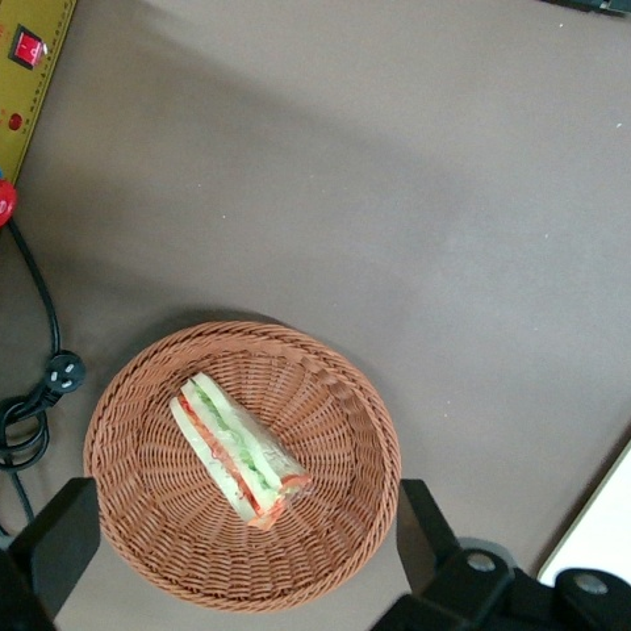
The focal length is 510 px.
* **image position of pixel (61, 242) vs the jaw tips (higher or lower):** higher
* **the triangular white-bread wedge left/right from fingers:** left 1.1 inches
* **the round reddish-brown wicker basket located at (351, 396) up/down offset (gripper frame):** down 2.6 inches
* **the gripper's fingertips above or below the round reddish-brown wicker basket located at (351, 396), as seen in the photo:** below
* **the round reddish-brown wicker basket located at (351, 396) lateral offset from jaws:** right 2.8 inches
